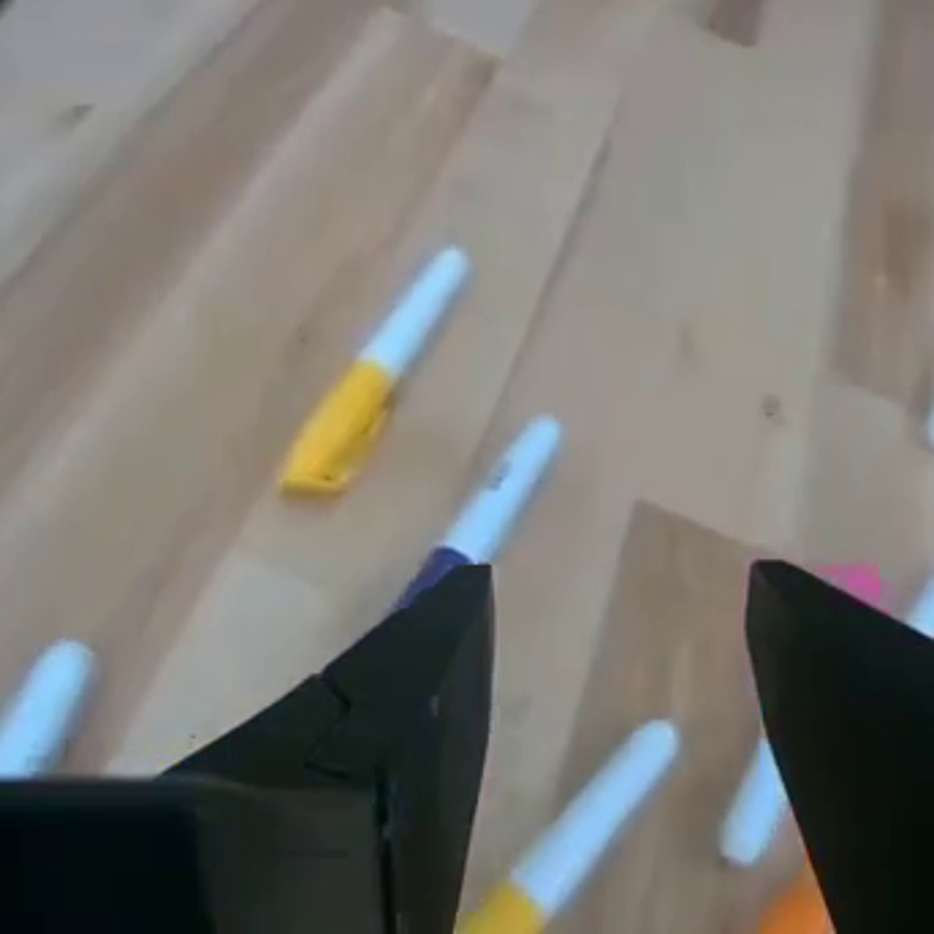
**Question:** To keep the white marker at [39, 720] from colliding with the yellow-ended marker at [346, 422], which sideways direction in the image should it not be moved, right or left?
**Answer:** right

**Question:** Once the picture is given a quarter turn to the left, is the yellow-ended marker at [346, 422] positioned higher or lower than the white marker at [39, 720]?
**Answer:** higher

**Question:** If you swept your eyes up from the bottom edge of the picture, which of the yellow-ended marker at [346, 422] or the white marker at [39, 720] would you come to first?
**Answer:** the white marker

